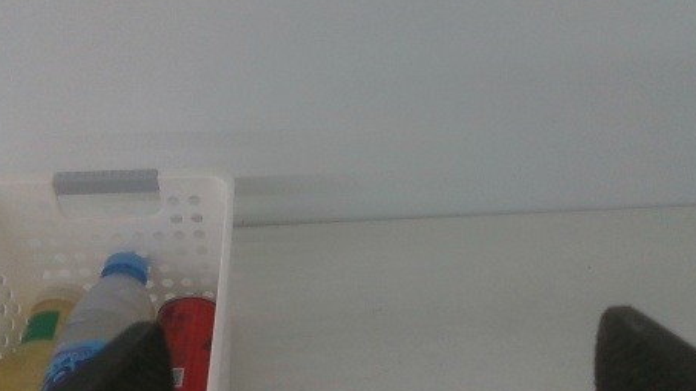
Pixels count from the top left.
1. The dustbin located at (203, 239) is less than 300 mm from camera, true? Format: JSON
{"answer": false}
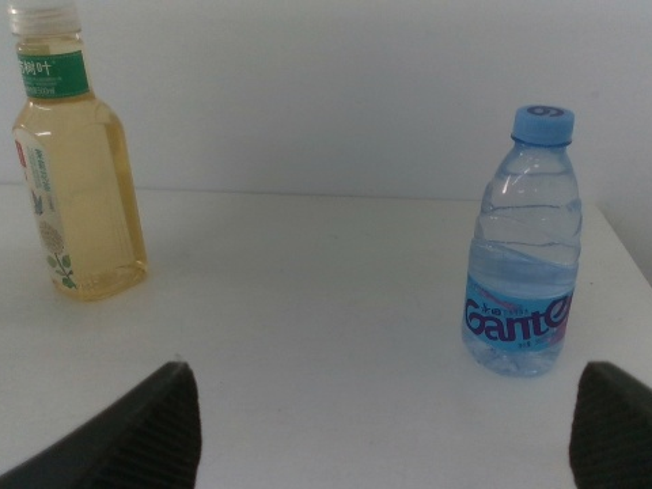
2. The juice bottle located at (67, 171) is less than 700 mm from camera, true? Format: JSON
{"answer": true}
